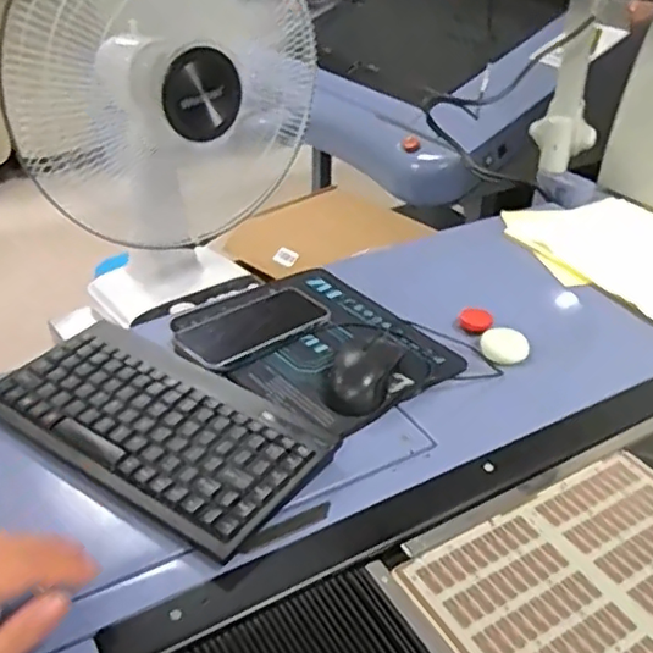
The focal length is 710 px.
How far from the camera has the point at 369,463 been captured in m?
0.603

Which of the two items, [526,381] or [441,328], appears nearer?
[526,381]

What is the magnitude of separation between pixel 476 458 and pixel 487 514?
0.066 metres

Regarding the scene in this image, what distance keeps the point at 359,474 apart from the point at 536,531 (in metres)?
0.147

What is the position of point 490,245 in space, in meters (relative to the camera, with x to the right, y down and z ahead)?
(0.215, -0.106, 0.933)

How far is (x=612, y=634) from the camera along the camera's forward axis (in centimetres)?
47.3

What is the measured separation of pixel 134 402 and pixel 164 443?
6.2 cm

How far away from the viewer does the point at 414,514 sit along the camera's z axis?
1.835 ft

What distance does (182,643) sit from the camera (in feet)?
1.520

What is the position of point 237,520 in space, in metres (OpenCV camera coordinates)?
(-0.065, 0.141, 0.520)

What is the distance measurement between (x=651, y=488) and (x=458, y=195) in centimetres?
122.2

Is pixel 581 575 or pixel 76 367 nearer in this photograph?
pixel 581 575

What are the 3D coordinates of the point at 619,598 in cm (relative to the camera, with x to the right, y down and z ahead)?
(20.7, 19.3, 49.7)

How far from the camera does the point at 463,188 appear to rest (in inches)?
67.22

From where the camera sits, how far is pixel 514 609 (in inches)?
19.19

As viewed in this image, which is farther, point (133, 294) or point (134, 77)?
point (133, 294)

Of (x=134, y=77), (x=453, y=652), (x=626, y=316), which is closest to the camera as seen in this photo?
(x=453, y=652)

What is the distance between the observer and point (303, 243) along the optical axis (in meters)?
1.464

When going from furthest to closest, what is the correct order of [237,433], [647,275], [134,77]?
[134,77] > [647,275] > [237,433]

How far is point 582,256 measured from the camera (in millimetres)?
924

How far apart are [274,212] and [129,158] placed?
0.387 meters

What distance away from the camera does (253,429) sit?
0.597 meters

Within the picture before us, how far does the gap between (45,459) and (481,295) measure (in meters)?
0.520
